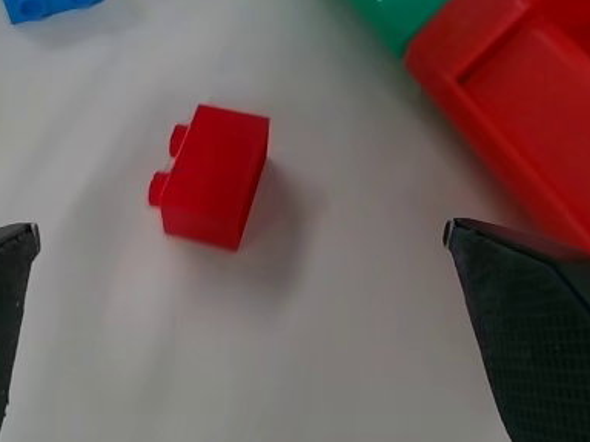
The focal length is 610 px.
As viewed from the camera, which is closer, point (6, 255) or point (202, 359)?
point (6, 255)

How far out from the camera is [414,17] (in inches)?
6.26

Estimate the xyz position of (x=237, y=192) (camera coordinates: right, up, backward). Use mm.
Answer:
(-14, 7, -143)

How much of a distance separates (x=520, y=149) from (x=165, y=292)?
0.086 m

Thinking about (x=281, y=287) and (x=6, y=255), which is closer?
(x=6, y=255)

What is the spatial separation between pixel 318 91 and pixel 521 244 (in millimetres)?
102

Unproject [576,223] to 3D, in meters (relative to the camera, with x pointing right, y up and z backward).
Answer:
(0.056, 0.000, -0.129)

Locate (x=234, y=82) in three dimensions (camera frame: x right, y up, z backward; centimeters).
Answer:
(-1.8, 4.2, -17.9)

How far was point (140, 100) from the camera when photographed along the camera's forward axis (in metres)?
0.173

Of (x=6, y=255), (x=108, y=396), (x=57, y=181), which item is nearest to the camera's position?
(x=6, y=255)

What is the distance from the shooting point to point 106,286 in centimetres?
14.2

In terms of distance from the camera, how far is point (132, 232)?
5.91 inches

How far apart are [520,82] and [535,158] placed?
1.7 centimetres

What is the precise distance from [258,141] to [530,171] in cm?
6.1

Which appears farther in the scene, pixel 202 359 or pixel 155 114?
pixel 155 114

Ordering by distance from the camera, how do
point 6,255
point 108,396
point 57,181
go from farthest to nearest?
point 57,181 → point 108,396 → point 6,255

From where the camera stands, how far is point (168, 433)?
125 millimetres

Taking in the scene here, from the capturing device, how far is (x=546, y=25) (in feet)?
0.446

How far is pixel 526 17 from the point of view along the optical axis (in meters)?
0.137

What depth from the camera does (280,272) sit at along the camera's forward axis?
148 mm

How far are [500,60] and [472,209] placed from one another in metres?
0.037

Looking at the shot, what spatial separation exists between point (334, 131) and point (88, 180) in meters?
0.069

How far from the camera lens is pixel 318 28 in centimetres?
19.4
